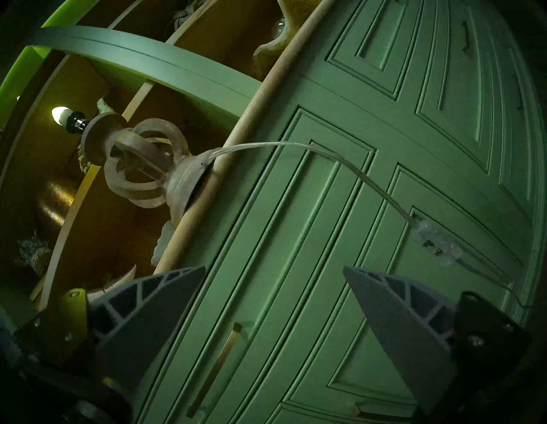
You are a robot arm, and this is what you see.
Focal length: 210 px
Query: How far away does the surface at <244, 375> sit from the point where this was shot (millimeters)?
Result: 266 mm
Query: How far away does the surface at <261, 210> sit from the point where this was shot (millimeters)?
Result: 286 mm
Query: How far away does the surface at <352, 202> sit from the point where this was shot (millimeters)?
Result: 298 mm
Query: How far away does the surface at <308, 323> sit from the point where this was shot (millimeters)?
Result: 278 mm
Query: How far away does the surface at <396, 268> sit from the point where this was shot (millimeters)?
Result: 298 mm
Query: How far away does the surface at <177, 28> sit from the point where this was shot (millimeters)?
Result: 529 mm
